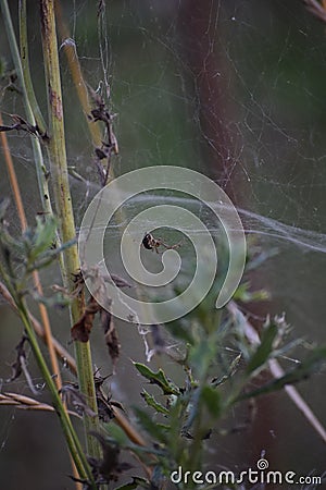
The camera's distance to the withered leaf located at (85, 321) comes out to 31.9 centimetres.
